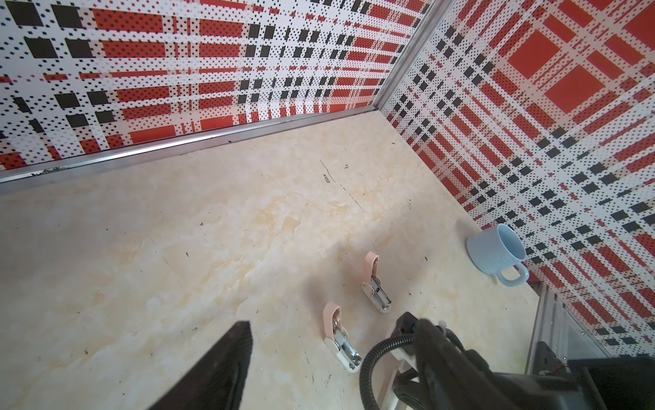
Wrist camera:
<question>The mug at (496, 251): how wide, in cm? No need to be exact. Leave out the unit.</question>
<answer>12</answer>
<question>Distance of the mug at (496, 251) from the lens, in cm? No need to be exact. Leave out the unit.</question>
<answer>54</answer>
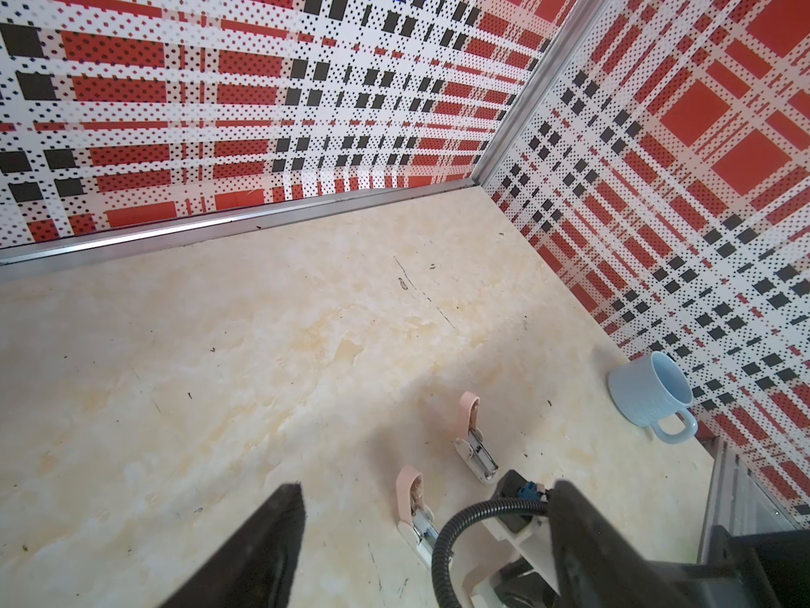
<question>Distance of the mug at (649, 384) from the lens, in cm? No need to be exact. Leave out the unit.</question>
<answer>56</answer>
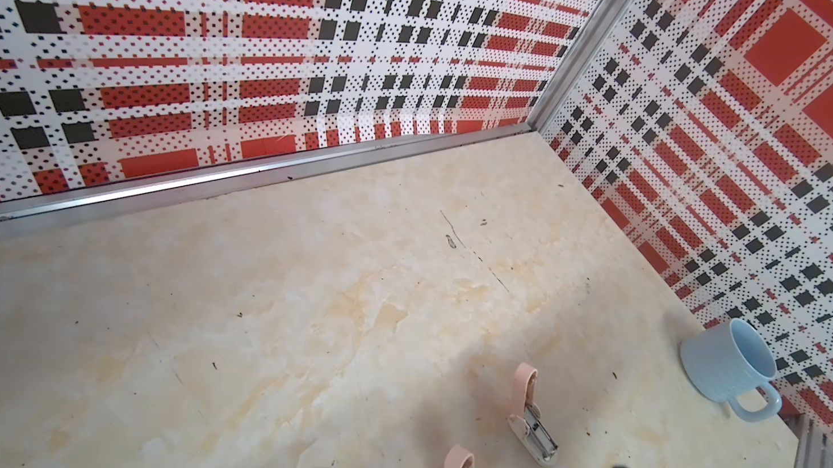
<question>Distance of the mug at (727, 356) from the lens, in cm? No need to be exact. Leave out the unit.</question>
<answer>55</answer>
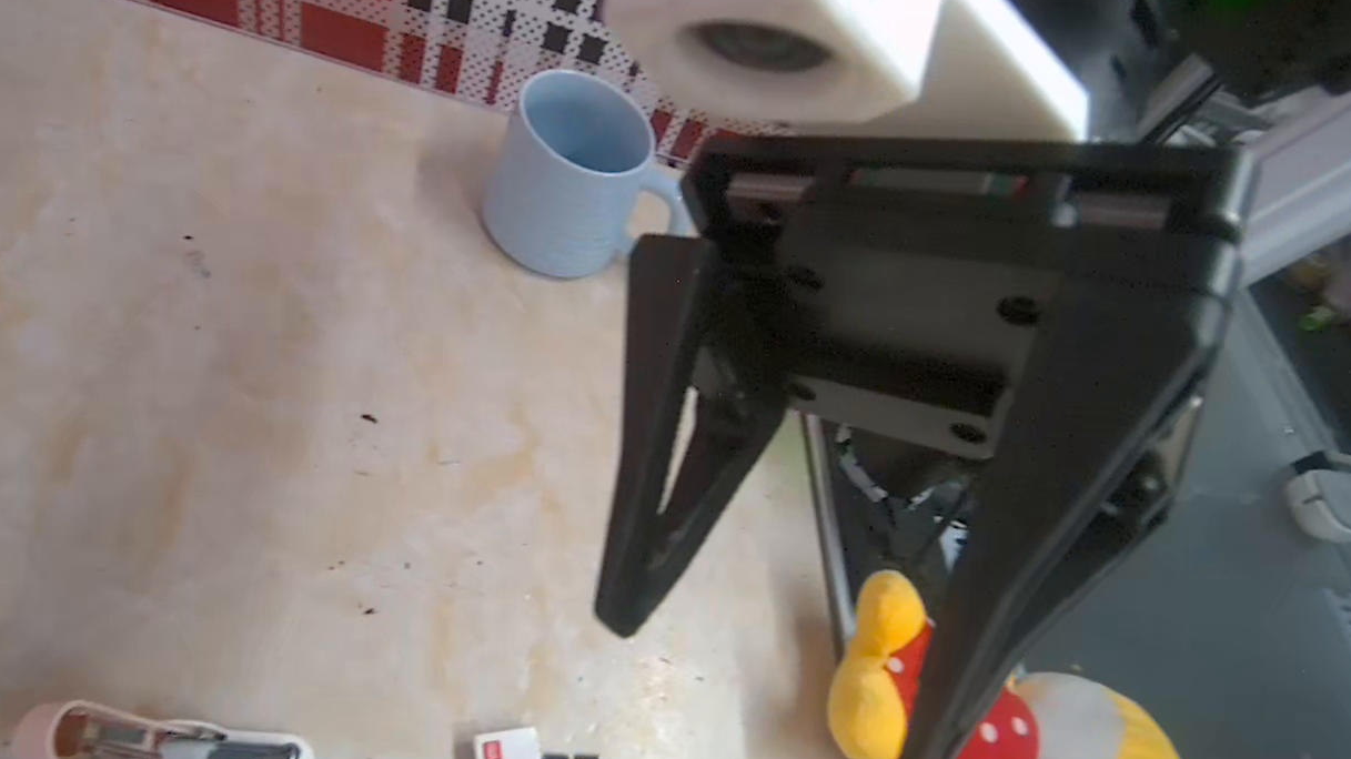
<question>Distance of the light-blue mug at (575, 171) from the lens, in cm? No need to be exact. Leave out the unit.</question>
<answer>45</answer>
